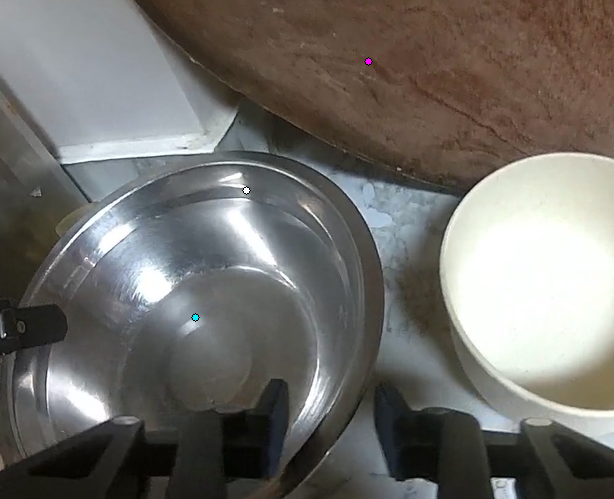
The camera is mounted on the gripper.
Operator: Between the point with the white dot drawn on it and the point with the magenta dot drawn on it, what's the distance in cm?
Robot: 7.6cm.
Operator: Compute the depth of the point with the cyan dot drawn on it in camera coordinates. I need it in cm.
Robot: 21.0cm.
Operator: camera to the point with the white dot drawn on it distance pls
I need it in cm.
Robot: 20.5cm.
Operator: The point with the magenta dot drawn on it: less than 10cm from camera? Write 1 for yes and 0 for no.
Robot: 0
